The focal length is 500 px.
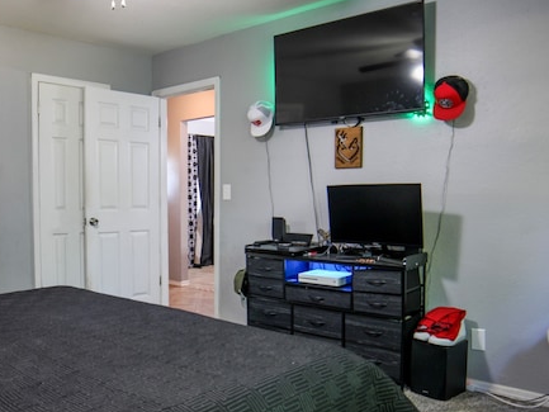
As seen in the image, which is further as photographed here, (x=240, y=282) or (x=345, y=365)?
(x=240, y=282)

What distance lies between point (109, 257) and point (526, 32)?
3.42m

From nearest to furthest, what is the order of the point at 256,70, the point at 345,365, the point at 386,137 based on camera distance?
1. the point at 345,365
2. the point at 386,137
3. the point at 256,70

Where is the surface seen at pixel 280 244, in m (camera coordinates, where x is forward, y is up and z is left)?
(3.54, -0.27, -0.04)

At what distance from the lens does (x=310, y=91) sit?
11.9 feet

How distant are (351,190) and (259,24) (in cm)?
165

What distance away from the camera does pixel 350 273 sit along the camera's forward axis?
3204 mm

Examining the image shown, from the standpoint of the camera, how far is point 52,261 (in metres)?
3.98

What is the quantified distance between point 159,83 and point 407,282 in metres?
3.12

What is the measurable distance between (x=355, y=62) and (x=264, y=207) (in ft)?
4.18

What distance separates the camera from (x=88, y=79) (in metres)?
4.32

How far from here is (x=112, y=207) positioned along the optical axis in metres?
4.30

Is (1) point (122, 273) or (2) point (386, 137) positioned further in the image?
(1) point (122, 273)

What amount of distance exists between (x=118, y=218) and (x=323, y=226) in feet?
6.19

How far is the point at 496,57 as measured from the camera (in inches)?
118

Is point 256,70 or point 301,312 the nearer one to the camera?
point 301,312

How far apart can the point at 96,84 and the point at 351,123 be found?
2344 millimetres

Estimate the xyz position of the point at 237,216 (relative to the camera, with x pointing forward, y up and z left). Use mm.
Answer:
(4147, -86, 311)

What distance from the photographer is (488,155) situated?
300 cm

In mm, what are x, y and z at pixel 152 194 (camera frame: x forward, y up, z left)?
(4636, 108, 1155)

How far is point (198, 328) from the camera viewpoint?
5.39 feet

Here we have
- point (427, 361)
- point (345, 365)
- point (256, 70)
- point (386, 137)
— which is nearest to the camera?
point (345, 365)

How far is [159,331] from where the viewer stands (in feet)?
5.23
